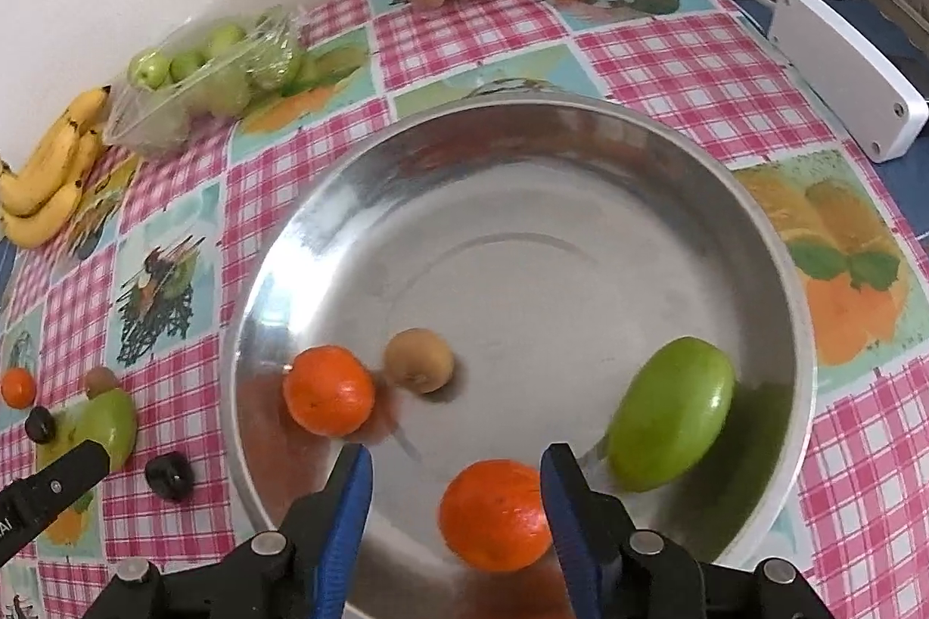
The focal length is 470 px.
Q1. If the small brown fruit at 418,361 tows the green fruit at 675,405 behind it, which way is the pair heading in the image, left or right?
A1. left

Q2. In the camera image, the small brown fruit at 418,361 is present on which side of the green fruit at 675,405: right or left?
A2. left

